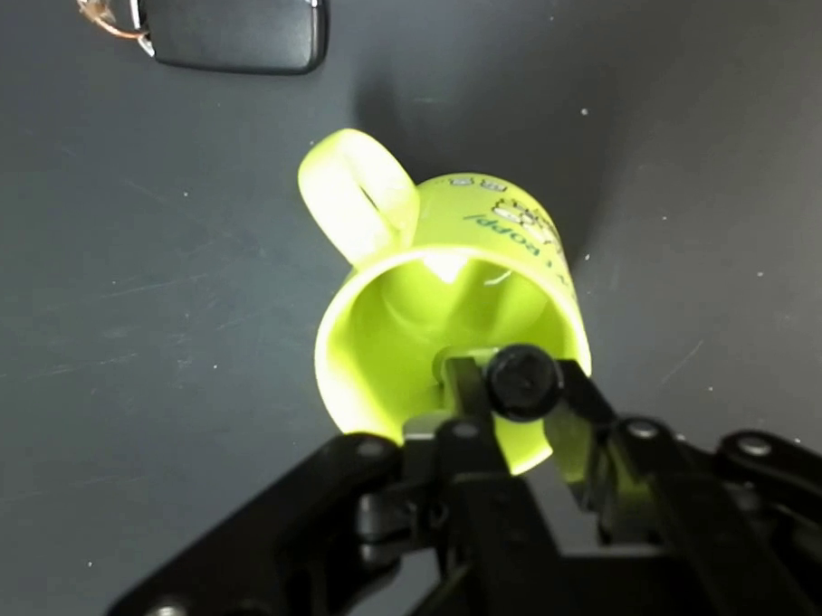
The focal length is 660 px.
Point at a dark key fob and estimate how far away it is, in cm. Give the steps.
Pixel: (235, 35)
Opposite edges: (148, 36), (325, 36)
Span in pixels = 325 - 148 = 177 px
Physical span ≈ 6.9 cm
Distance from the camera = focal length × physical span / span in pixels = 660 × 6.9 / 177 = 25.7 cm
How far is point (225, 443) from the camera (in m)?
0.360
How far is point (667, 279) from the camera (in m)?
0.284
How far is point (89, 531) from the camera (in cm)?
40.5
